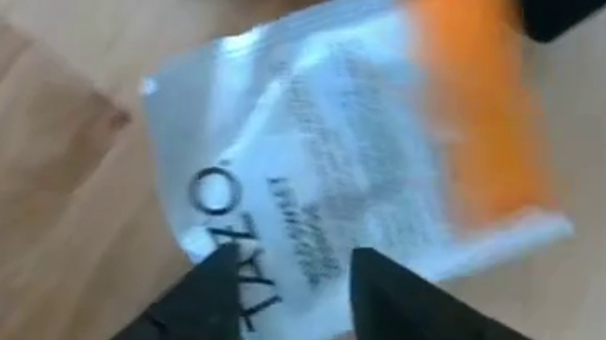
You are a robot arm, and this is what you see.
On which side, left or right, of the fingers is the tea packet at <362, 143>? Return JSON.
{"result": "right"}
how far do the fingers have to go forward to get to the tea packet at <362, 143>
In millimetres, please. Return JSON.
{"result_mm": 17}
